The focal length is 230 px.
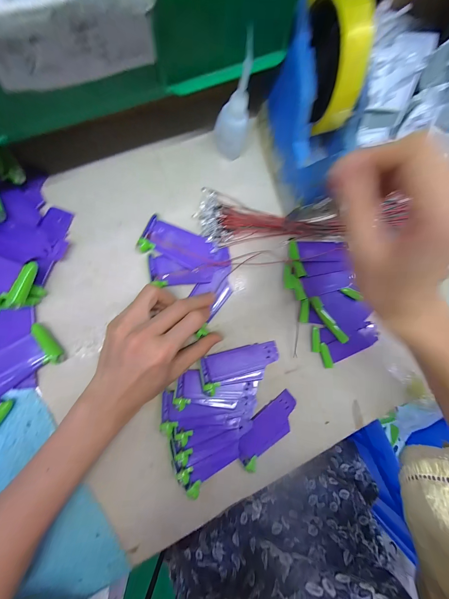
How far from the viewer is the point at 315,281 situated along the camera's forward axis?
0.27 m

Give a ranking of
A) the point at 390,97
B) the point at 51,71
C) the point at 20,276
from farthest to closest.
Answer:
the point at 390,97 > the point at 20,276 > the point at 51,71

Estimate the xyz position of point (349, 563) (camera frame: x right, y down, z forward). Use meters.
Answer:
(0.127, 0.268, 0.233)

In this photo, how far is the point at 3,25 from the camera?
0.11 meters

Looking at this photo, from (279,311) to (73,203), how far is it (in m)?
0.26

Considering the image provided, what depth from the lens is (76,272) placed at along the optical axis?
9.24 inches

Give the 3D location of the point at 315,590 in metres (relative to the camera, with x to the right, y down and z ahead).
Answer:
(0.069, 0.222, 0.175)

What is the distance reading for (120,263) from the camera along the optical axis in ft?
0.80

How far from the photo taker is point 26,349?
217 mm

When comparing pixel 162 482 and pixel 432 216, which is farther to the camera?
pixel 162 482

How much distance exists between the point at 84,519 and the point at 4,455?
9.9 cm

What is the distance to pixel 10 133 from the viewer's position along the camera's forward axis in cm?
16.9

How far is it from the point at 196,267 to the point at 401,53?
1.075 feet

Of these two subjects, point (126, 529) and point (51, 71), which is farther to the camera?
point (126, 529)

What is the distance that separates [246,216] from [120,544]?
36.4 cm

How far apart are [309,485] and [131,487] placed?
0.25 metres

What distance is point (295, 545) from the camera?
0.25 m

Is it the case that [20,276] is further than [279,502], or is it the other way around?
[279,502]

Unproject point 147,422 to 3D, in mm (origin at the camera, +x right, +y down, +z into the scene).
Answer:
(-83, 130, 242)

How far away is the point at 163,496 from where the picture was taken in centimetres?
23.9

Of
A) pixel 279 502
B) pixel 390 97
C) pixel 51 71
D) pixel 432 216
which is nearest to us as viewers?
pixel 432 216

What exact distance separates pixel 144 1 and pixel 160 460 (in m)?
0.35

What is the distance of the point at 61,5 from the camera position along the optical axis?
0.11 metres
